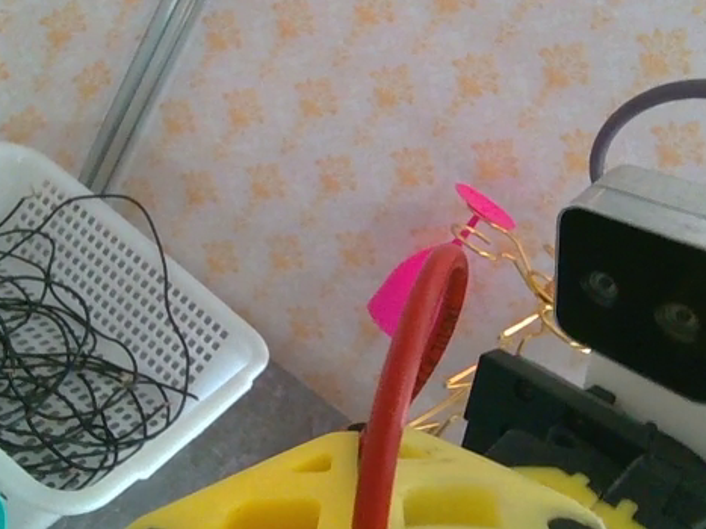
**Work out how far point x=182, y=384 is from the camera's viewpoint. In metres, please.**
0.575 m

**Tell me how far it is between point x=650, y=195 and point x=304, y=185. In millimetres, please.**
621 mm

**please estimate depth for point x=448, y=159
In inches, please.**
26.4 in

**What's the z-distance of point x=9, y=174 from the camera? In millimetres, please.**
590 mm

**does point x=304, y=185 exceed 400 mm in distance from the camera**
yes

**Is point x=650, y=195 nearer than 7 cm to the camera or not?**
no

